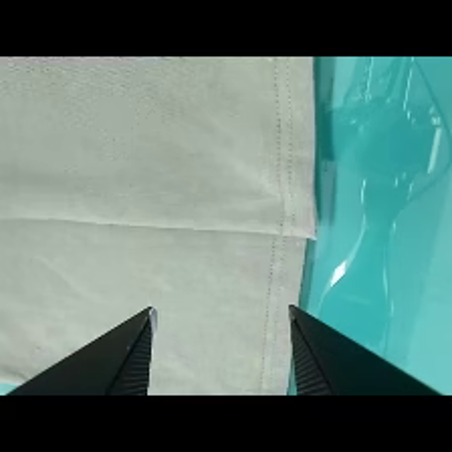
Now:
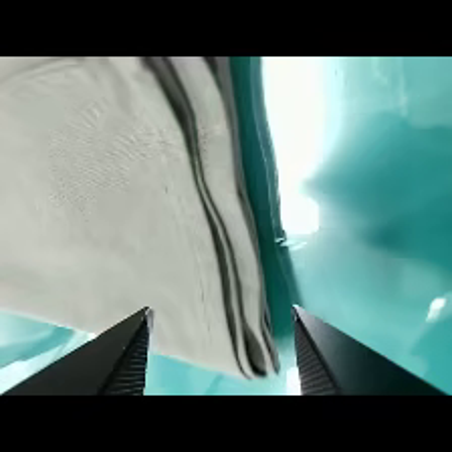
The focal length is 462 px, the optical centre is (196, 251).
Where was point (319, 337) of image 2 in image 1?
on the gripper
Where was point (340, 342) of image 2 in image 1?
on the gripper
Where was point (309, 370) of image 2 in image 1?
on the gripper
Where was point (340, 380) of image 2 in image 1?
on the gripper
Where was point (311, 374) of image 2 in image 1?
on the gripper
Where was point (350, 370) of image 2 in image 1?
on the gripper
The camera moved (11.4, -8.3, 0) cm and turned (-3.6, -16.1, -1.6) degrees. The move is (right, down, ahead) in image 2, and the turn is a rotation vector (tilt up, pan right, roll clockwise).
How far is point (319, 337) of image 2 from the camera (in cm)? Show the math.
In image 1: it moves with the camera, so can't triangulate
Depth ~ 14.4 cm
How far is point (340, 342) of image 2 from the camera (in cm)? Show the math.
In image 1: it moves with the camera, so can't triangulate
Depth ~ 13.7 cm
